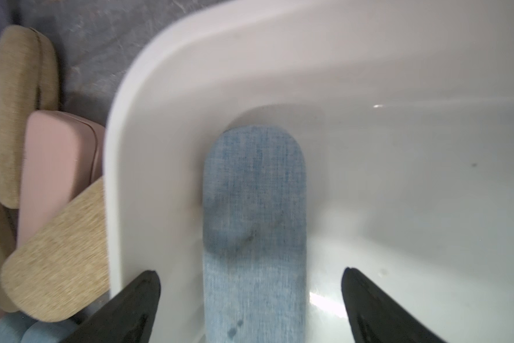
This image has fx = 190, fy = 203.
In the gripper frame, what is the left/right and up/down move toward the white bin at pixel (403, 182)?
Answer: 8.1 cm to the right and 3.5 cm up
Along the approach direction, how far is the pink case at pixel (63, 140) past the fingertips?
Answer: 8.2 cm
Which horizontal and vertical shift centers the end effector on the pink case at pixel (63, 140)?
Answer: 14.8 cm to the left and 3.8 cm up
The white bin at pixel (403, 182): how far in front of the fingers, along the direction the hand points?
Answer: 2.8 cm
